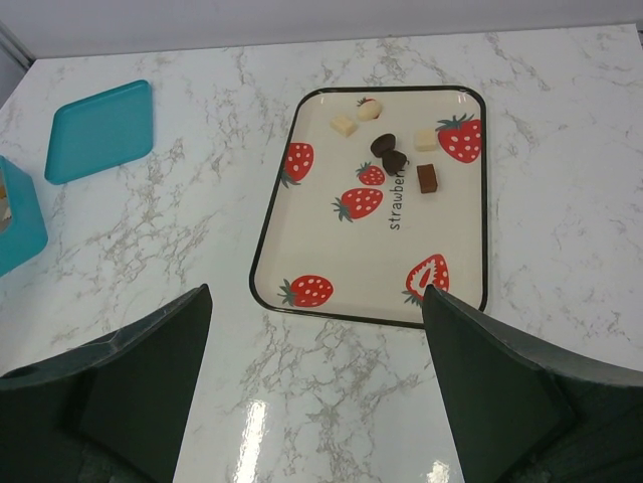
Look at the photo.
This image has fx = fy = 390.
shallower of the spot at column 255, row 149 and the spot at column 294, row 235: the spot at column 294, row 235
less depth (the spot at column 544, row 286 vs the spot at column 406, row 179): the spot at column 544, row 286
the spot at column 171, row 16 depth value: 70.6 centimetres
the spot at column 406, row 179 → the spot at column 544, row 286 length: 20.2 centimetres
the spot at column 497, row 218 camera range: 46.1 centimetres
